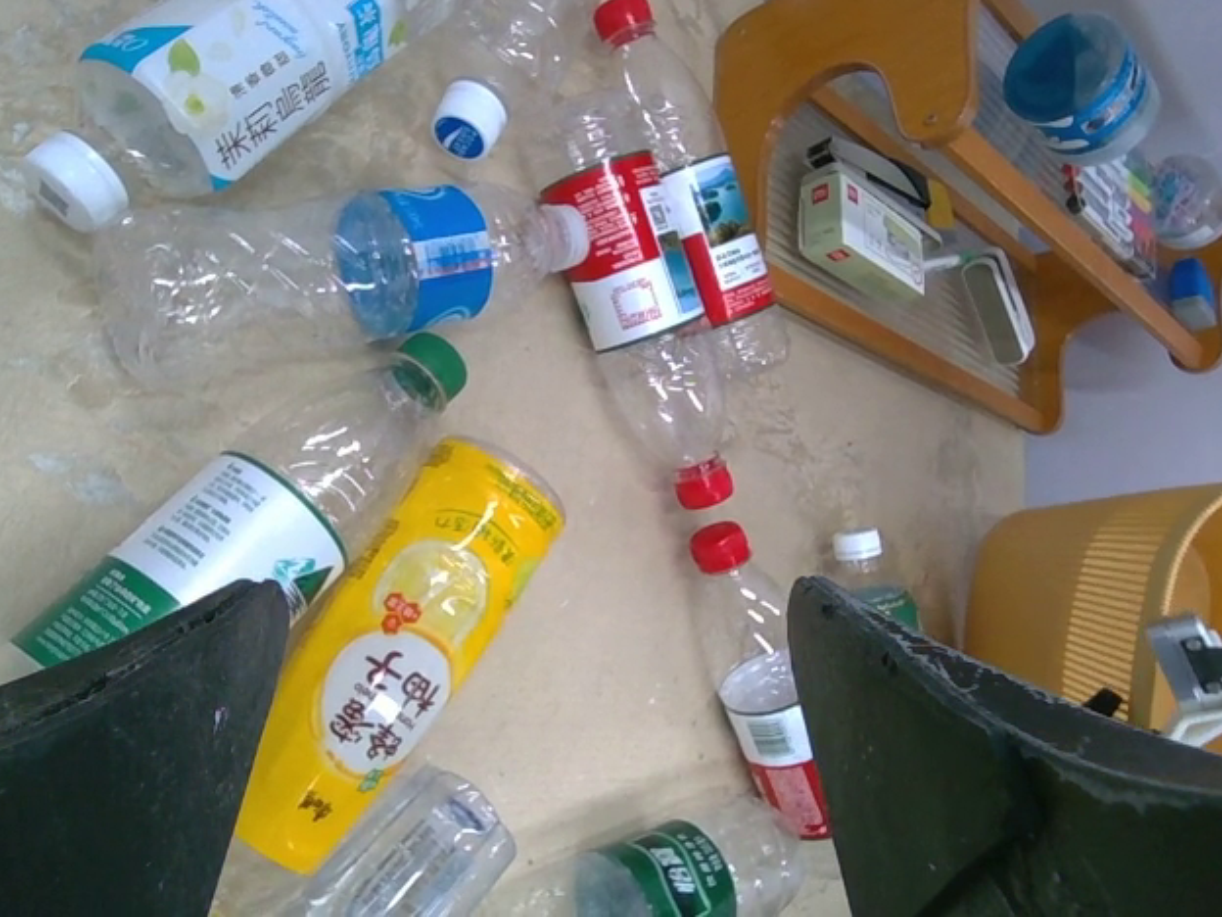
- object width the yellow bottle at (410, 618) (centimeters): 5.9
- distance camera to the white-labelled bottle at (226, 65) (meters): 0.294
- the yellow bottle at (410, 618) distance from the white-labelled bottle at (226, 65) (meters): 0.209
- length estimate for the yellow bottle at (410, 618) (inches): 6.7
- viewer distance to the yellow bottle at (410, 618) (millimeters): 320
